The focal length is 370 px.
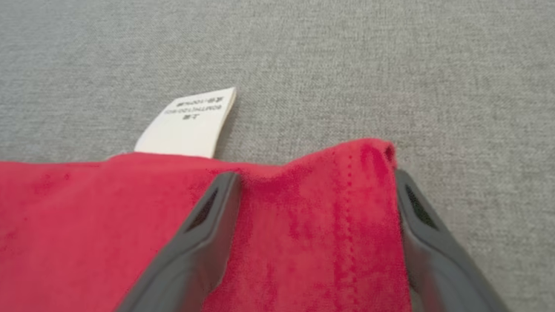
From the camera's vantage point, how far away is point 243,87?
13.8cm

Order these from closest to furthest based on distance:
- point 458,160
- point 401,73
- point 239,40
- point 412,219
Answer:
1. point 412,219
2. point 458,160
3. point 401,73
4. point 239,40

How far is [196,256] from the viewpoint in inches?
3.30

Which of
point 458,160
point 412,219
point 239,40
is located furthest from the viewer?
point 239,40

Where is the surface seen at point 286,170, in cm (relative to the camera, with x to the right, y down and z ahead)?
(0.3, 0.4, 10.7)

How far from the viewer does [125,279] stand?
10.0 centimetres

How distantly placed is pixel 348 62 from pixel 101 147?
93 mm

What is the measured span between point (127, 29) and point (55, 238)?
10.3cm

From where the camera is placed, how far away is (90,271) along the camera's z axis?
104 millimetres

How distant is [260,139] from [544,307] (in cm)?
9.1

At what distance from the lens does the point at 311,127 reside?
0.398ft

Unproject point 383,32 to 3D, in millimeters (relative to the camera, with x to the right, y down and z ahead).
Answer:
(44, -51, 145)

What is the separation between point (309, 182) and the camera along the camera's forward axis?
0.102 metres

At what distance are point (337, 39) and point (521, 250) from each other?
101 mm

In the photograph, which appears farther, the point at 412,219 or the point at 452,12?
the point at 452,12

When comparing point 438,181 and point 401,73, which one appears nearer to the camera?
point 438,181

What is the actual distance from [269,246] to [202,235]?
19mm

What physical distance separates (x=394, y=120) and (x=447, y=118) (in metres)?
0.018

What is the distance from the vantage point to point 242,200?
10.8 centimetres

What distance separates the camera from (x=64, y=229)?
113 mm

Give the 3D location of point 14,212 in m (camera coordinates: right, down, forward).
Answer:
(-0.080, 0.017, 0.120)

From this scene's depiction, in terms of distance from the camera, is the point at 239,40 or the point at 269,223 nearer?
the point at 269,223

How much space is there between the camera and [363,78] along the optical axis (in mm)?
131
